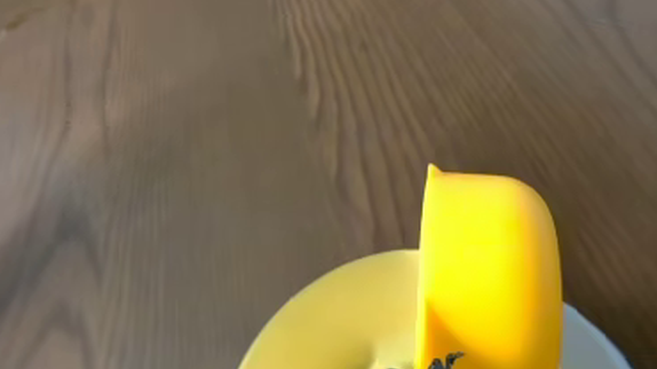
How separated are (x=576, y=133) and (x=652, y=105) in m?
0.047

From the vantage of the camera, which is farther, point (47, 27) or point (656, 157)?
point (47, 27)

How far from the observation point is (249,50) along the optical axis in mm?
561

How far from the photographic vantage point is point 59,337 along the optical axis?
1.319 feet

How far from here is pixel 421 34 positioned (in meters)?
0.468

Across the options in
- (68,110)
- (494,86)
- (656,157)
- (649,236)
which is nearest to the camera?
(649,236)

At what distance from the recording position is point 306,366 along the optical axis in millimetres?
234

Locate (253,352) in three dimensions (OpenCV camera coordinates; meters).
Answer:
(-0.028, 0.064, 0.221)

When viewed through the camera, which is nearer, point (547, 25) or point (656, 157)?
point (656, 157)

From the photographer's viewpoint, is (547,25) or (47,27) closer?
(547,25)

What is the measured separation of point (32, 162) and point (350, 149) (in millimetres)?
342

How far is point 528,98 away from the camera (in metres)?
0.371

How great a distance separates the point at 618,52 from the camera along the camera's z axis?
36.4 cm

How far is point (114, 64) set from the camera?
0.660m

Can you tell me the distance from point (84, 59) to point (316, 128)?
1.261 feet

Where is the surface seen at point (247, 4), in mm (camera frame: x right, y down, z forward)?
(-81, -188, 630)

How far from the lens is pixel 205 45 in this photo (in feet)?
1.987

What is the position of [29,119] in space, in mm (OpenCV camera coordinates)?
(-310, -66, 651)

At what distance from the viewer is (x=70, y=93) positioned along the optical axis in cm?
65.6

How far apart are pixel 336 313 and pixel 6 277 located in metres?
0.348

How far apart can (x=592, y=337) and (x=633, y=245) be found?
0.083m

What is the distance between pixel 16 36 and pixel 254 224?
0.624 m

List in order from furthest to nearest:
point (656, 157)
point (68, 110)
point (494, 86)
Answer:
point (68, 110) → point (494, 86) → point (656, 157)
